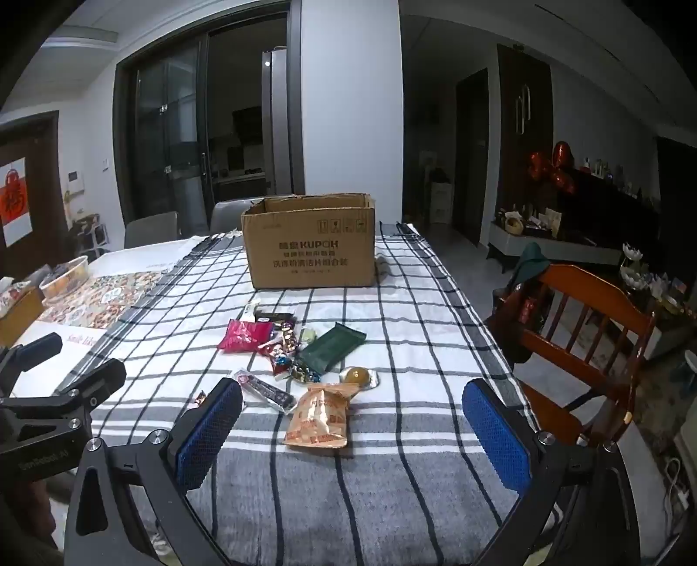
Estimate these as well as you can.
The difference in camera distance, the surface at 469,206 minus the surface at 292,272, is 243 centimeters.
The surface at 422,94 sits 284 centimeters from the camera.
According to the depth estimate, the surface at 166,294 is 50 centimeters from the camera.
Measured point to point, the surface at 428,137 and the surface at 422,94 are 67 centimeters apart.
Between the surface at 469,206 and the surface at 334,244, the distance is 303 centimeters.
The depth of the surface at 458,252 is 261 centimeters.
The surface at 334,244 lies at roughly 45 centimeters from the camera.
